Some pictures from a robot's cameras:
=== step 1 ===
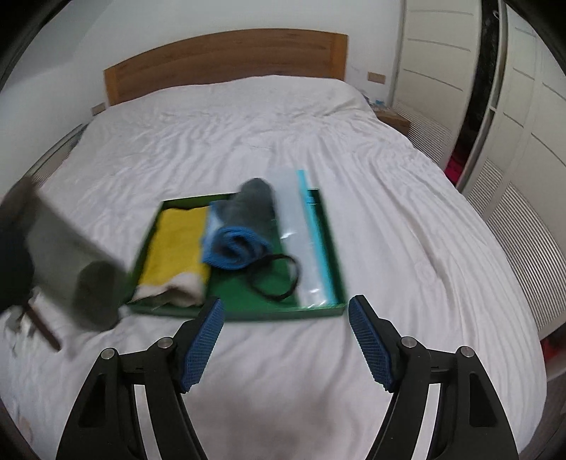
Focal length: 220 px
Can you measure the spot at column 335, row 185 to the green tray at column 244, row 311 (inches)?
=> 10.6 inches
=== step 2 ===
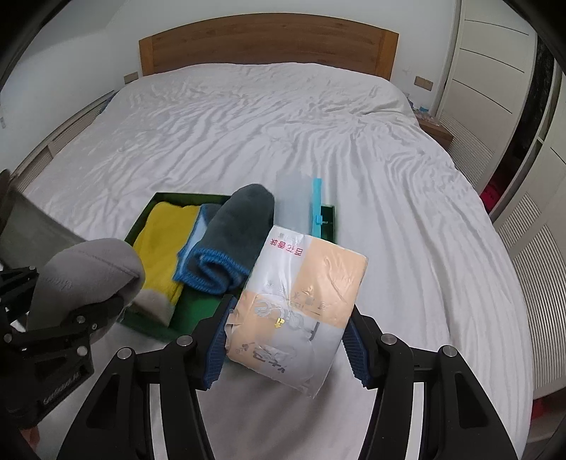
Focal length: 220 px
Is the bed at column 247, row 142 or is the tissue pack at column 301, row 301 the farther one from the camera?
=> the bed
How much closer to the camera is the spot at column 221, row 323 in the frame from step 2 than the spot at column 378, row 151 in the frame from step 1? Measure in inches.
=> 15.6 inches
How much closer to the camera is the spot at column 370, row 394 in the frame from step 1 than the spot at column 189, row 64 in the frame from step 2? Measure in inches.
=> 33.4 inches
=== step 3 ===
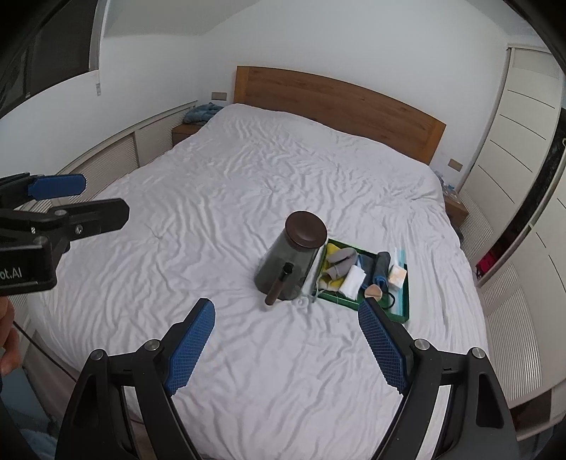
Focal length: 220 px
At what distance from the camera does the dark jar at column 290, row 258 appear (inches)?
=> 17.0 inches
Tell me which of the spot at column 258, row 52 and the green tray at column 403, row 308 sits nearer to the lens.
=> the green tray at column 403, row 308
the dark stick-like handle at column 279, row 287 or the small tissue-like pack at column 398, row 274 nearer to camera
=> the dark stick-like handle
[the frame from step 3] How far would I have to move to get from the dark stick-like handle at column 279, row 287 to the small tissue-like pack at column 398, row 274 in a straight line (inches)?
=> 15.0 inches
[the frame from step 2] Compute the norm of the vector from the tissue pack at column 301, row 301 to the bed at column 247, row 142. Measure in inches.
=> 15.9 inches
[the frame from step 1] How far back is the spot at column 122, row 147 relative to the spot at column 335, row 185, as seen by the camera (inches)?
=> 6.9 inches
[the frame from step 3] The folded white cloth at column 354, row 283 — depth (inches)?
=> 22.0 inches
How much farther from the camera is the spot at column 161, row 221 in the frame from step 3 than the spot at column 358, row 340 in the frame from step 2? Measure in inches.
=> 21.5 inches
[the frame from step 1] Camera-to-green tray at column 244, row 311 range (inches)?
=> 8.1 inches
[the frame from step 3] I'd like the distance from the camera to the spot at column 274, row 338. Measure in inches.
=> 17.5 inches
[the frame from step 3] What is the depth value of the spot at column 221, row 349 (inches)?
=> 15.9 inches
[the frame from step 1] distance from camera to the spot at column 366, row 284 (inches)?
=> 9.4 inches
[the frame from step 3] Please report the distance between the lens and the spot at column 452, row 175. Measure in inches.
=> 60.8 inches
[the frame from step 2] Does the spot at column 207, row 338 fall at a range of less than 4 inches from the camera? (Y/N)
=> Y
